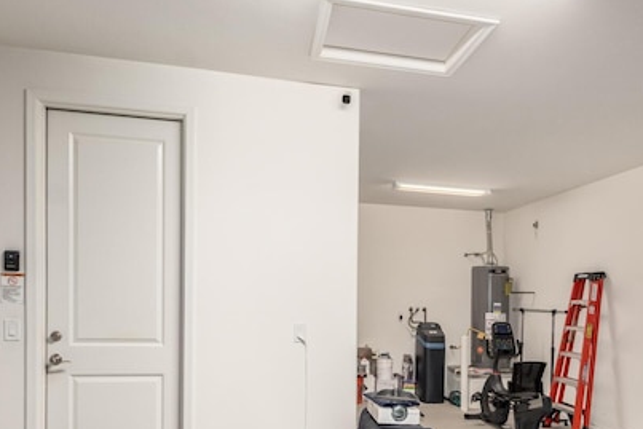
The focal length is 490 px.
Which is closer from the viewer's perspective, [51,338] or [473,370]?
[51,338]

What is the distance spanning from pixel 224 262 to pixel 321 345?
0.82 metres

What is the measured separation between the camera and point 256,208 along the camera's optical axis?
3160mm

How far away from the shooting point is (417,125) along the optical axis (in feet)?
12.7

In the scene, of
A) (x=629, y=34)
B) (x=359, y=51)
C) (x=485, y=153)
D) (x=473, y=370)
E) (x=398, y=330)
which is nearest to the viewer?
(x=629, y=34)

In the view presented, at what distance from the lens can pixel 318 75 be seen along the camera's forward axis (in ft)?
10.4

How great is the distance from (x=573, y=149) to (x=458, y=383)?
3867mm

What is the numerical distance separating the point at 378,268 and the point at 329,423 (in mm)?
4100

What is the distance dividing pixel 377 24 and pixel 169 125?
4.85 feet

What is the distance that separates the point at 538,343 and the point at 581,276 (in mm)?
1467

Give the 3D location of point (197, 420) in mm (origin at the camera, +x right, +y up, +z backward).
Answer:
(-748, -1255, -2942)

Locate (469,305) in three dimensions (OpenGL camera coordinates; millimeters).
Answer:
(2266, -1389, -7136)

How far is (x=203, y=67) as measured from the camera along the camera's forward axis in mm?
3152

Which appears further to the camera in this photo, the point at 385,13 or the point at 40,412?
the point at 40,412

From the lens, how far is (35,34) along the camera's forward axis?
2.85 m

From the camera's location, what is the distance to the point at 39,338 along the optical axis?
9.58 ft

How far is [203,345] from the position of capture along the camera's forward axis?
301 cm

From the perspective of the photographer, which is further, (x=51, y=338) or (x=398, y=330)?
(x=398, y=330)

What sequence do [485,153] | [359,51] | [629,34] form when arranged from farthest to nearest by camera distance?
[485,153] > [359,51] > [629,34]

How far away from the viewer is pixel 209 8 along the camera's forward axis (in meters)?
2.46

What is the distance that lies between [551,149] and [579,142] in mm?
265

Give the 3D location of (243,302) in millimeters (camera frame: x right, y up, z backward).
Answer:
(-482, -559, -3082)

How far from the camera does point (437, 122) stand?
3.77 meters
